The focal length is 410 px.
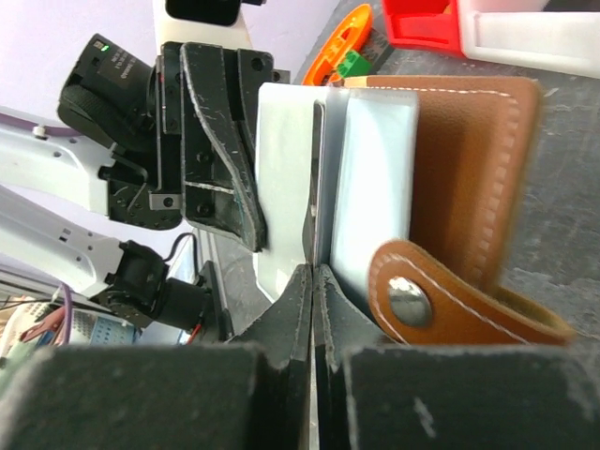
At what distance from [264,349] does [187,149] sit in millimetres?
174

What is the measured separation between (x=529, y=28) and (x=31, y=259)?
1.644 feet

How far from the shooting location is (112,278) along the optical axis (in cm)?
48.0

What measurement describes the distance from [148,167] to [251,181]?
0.577 ft

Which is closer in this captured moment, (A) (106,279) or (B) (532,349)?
(B) (532,349)

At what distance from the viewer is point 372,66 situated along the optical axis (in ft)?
1.456

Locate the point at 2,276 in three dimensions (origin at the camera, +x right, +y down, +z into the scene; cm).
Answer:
(-55.8, 9.6, 78.0)

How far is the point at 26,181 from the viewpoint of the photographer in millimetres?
351

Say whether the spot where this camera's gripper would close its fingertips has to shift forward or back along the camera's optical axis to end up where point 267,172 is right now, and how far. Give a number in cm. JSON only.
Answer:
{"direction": "forward", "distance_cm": 2.1}

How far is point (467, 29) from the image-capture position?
26.2cm

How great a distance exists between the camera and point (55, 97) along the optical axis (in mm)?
694

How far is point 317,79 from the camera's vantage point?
52.8 centimetres

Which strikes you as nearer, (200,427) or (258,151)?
(200,427)

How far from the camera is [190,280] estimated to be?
2.316 ft

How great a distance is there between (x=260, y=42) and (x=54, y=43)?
332mm

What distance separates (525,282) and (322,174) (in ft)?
0.457

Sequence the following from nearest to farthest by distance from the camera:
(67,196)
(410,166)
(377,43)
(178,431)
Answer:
(178,431)
(410,166)
(67,196)
(377,43)

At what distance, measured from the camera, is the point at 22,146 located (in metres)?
0.332

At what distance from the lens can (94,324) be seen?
0.839 metres

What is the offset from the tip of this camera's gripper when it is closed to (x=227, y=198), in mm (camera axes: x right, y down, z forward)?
(-43, -31, 68)

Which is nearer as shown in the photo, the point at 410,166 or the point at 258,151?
the point at 410,166

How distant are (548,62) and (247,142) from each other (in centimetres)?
16.7

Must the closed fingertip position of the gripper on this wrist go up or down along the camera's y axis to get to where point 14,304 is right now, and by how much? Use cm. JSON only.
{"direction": "down", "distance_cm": 13.6}

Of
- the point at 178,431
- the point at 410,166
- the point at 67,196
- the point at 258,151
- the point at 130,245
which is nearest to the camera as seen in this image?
the point at 178,431

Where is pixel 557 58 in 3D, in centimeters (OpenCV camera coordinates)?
(13.5, -8.7, 20.4)

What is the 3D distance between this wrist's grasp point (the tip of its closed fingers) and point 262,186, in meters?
0.049

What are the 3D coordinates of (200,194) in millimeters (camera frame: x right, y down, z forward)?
(-56, -17, 232)
